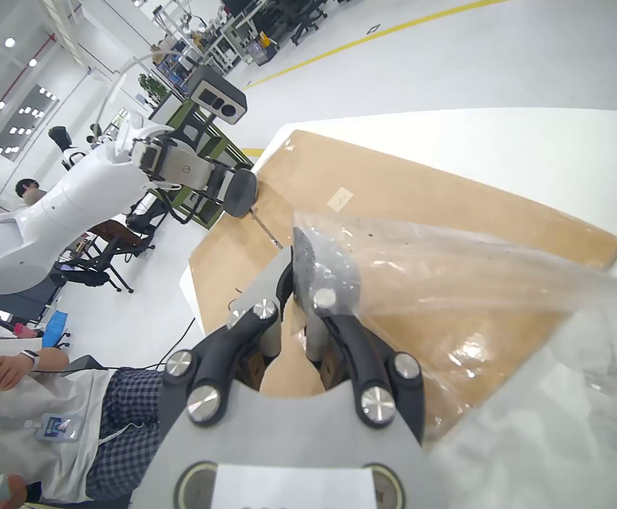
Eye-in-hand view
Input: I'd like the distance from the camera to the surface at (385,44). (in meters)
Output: About 1.87 metres.
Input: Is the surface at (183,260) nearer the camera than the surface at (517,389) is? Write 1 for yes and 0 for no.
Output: 0
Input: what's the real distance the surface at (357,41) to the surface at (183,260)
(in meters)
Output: About 2.76 metres.
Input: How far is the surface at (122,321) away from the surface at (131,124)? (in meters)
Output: About 2.56 metres.
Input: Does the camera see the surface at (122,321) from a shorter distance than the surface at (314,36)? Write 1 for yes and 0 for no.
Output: 1
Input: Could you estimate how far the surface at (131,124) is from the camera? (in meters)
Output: About 0.33 metres.
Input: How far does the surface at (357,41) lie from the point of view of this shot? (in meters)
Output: About 2.22 metres.
